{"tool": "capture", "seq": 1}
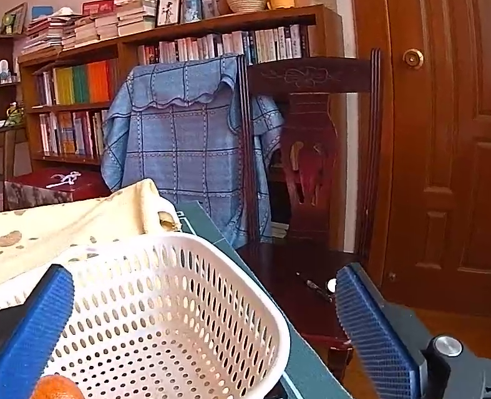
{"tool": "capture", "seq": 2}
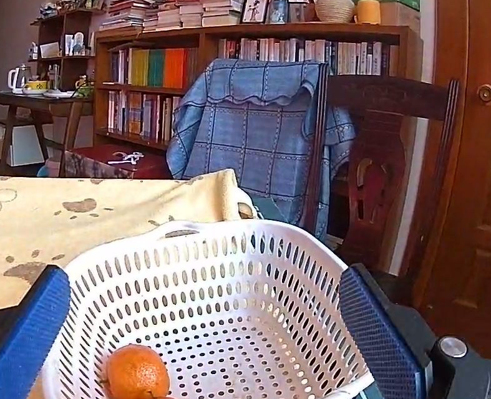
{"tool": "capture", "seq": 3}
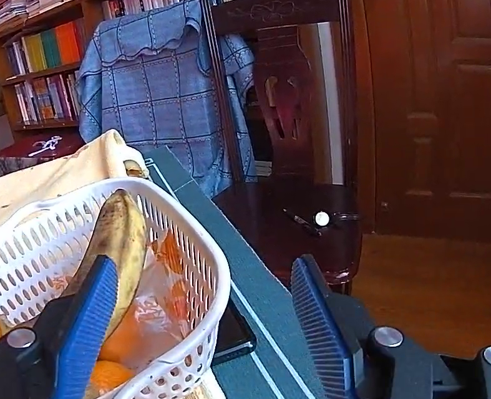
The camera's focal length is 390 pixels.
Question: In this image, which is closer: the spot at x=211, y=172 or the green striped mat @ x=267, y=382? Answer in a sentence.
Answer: Between the spot at x=211, y=172 and the green striped mat @ x=267, y=382, the lens is nearest to the green striped mat @ x=267, y=382.

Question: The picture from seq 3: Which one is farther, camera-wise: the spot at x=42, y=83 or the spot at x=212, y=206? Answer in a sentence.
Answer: Ranking the spot at x=42, y=83 and the spot at x=212, y=206 by depth, the farther comes out as the spot at x=42, y=83.

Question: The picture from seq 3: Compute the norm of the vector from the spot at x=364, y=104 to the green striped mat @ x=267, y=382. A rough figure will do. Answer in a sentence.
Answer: Measured in 3D, the distance from the spot at x=364, y=104 to the green striped mat @ x=267, y=382 is 124 centimeters.

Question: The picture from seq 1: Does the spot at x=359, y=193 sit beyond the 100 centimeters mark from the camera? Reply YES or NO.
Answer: YES

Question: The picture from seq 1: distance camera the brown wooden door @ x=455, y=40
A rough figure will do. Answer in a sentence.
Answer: The distance between the camera and the brown wooden door @ x=455, y=40 comes out to 107 centimeters.

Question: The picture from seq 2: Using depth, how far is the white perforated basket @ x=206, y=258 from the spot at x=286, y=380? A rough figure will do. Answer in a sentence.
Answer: The distance separating the white perforated basket @ x=206, y=258 and the spot at x=286, y=380 is roughly 10 centimeters.

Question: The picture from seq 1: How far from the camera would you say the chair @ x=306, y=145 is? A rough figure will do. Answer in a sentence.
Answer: Along the camera's viewing axis, the chair @ x=306, y=145 is 104 centimeters out.

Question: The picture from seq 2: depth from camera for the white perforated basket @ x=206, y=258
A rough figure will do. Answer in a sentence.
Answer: The depth of the white perforated basket @ x=206, y=258 is 28 centimeters.

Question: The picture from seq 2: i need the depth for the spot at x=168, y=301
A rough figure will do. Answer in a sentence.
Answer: By my estimate, the spot at x=168, y=301 is 27 centimeters from the camera.

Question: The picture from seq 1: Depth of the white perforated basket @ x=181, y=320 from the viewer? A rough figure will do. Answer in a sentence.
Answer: In camera coordinates, the white perforated basket @ x=181, y=320 has a depth of 27 centimeters.

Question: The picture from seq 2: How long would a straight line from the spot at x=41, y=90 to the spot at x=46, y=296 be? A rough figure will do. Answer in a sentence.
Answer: A string stretched from the spot at x=41, y=90 to the spot at x=46, y=296 would measure 244 centimeters.

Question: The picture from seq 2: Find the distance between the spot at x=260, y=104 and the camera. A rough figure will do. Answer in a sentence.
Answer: From where the picture was taken, the spot at x=260, y=104 is about 117 centimeters away.

